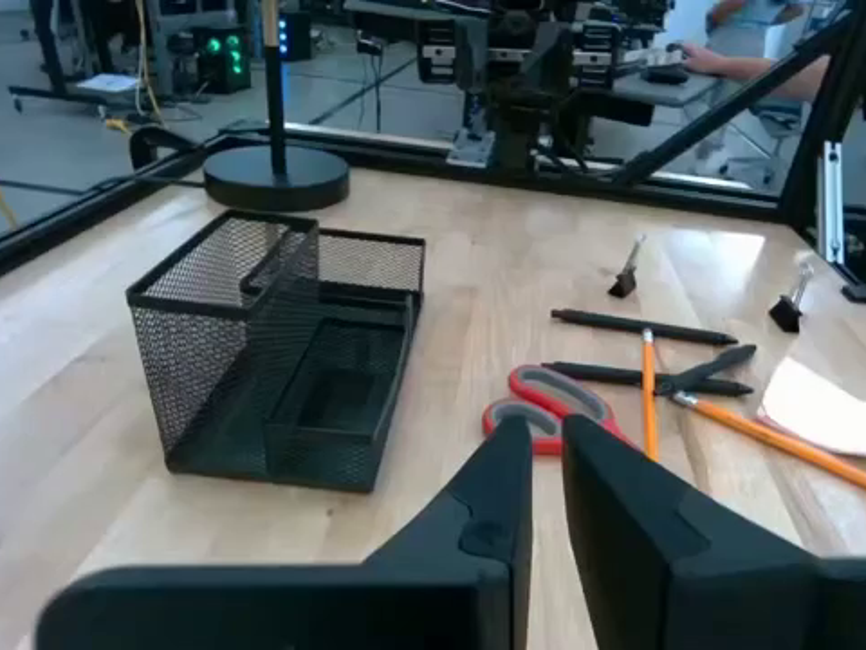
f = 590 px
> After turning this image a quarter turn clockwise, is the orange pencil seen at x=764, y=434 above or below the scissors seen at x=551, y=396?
below
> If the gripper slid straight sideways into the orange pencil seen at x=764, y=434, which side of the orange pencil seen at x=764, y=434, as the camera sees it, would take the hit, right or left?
left
